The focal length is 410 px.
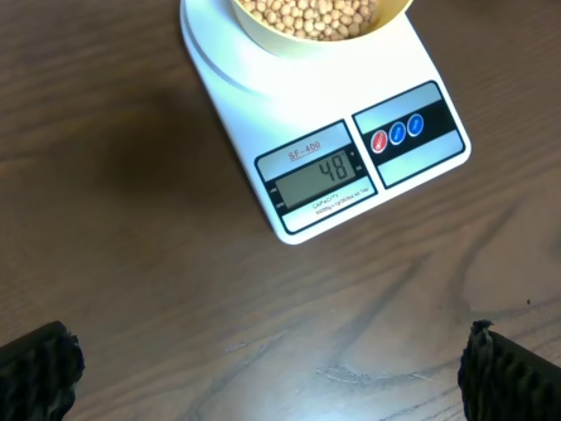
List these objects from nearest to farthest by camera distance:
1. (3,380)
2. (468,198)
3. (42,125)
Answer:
(3,380)
(42,125)
(468,198)

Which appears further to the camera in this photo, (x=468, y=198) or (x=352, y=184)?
(x=468, y=198)

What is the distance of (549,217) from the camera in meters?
0.302

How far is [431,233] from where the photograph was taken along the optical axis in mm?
291

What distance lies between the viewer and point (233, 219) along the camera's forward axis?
0.279 meters

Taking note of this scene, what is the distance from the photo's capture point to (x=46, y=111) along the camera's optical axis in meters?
0.279

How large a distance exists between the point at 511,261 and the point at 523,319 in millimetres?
41

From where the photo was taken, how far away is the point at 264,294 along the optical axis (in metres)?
0.273

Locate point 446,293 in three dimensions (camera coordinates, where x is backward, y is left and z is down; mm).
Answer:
(-285, -116, 57)

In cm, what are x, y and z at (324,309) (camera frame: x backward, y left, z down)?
(-27.5, -3.0, 6.6)

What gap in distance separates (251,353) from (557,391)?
0.217 meters

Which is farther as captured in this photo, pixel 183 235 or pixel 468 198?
pixel 468 198

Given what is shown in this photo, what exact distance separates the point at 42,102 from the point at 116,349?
0.176 metres

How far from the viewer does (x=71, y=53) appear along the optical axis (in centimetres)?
28.8

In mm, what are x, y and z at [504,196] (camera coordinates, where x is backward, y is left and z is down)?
(-301, -165, -11)

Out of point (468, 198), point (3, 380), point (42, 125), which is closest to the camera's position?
point (3, 380)

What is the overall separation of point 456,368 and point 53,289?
0.272m

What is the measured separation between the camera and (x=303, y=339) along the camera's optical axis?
0.271m

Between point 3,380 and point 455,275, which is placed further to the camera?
point 455,275

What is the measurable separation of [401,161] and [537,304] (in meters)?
0.142

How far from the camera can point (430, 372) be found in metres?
0.276

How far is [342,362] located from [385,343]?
32mm

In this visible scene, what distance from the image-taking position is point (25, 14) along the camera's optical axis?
0.289 meters
